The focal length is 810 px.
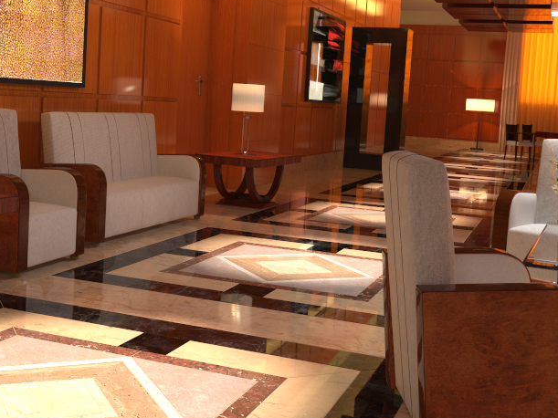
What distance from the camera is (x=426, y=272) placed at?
256 cm

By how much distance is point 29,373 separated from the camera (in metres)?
3.17

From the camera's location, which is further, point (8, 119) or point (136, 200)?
point (136, 200)

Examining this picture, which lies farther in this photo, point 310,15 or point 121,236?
point 310,15

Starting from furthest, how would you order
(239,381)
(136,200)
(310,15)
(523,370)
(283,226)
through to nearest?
(310,15) → (283,226) → (136,200) → (239,381) → (523,370)

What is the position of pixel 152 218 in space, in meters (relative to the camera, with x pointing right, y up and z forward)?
(-1.01, -0.08, 6.42)

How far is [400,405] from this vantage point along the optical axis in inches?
123

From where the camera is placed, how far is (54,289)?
14.7 feet

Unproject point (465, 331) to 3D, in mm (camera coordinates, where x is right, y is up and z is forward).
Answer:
(563, -370, 2493)

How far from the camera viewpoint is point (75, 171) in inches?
207

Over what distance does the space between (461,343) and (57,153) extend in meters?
4.11

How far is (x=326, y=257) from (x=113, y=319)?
7.48 feet

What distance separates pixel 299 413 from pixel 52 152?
11.7 feet

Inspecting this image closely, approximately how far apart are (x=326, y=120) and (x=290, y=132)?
1910mm

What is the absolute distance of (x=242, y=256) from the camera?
5769mm

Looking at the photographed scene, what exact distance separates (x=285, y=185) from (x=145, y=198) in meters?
4.62

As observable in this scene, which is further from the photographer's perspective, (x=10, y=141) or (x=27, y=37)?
(x=27, y=37)

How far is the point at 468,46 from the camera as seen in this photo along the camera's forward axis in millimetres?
24732

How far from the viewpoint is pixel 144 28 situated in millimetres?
7599

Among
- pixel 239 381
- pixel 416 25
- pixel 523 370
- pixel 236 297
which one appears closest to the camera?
pixel 523 370

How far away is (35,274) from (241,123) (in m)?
5.32

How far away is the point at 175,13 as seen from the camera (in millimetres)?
8123

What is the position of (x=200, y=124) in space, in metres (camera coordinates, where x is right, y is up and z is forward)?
(-0.96, 1.04, 9.86)
